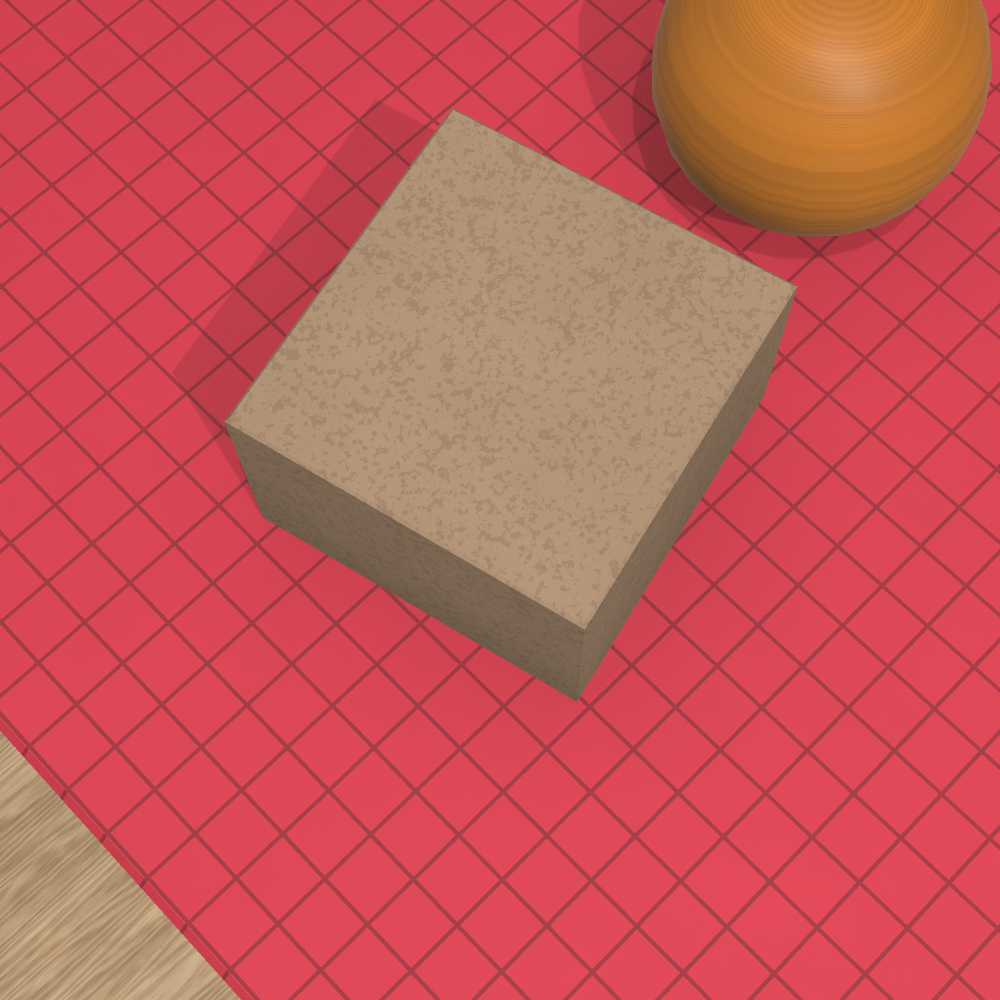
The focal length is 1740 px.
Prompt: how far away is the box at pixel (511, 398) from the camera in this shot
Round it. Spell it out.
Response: thirty-seven centimetres

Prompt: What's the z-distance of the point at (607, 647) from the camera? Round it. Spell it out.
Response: forty-one centimetres

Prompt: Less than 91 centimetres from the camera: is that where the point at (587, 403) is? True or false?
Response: true

